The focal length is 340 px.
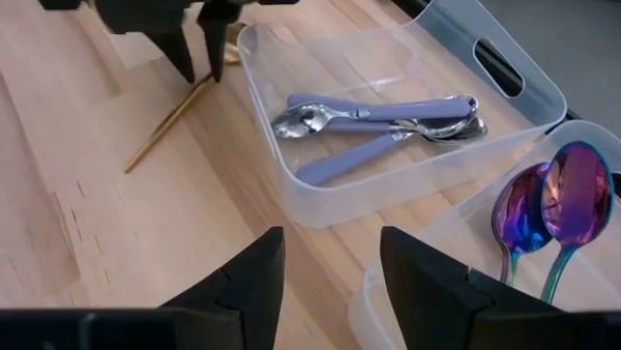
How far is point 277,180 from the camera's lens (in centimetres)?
25.9

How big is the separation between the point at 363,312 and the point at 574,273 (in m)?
0.163

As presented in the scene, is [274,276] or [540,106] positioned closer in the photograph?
[274,276]

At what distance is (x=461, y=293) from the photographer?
0.065 m

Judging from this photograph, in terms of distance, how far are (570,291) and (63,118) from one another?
1.347ft

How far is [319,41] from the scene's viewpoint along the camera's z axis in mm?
344

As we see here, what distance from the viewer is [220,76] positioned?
0.293m

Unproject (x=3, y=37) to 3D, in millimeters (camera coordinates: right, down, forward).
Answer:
(-287, -128, 310)

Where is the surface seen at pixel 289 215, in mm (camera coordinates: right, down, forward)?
(-16, 30, 246)

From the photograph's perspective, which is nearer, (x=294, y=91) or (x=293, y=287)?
(x=293, y=287)

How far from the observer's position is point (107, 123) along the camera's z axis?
273 millimetres

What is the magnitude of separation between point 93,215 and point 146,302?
76 mm

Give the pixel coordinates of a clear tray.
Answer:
(392, 190)

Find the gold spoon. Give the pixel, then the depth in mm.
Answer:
[174, 111], 283 mm

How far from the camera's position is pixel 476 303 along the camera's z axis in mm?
61

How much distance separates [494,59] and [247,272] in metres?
0.344

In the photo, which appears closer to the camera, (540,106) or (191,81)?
(540,106)

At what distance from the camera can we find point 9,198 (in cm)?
23.4

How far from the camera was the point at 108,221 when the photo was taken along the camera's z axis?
233mm
